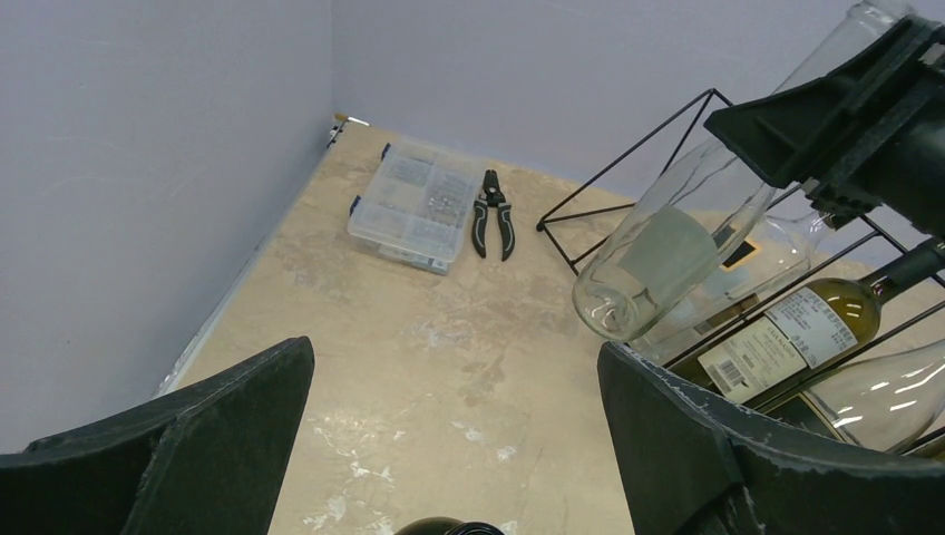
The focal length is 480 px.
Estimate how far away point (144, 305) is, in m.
0.434
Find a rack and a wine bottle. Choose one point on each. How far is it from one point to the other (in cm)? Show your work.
Rack: at (707, 340), depth ≈ 51.0 cm
Wine bottle: at (818, 323), depth ≈ 44.2 cm
Offset across the image ≈ 7.7 cm
Depth offset = 51.0 - 44.2 = 6.8 cm
Straight-line distance = √(offset across the image² + depth offset²) = √(7.7² + 6.8²) = 10.3 cm
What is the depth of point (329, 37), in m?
0.680
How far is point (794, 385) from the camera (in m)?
0.456
